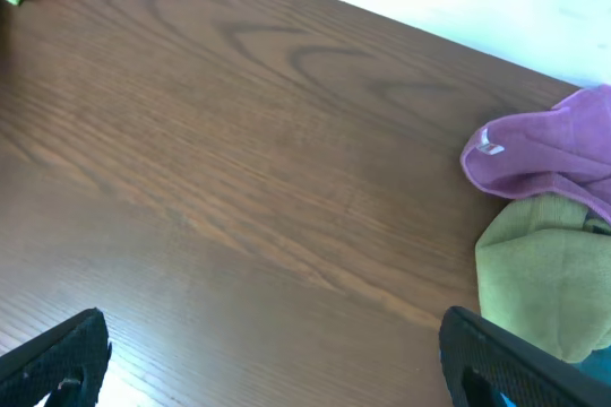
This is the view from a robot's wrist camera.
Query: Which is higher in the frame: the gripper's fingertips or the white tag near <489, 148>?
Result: the white tag near <489, 148>
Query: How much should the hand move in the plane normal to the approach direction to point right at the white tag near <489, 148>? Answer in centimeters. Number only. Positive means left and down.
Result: [-24.4, 4.4]
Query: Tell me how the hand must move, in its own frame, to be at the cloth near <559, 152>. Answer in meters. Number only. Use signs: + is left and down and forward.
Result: [-0.316, 0.044, 0.314]
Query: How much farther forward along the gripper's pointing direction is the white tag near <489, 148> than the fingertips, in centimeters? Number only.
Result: 32.4
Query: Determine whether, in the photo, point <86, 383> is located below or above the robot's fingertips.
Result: below
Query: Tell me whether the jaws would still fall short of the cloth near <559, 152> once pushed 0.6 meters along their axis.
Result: no
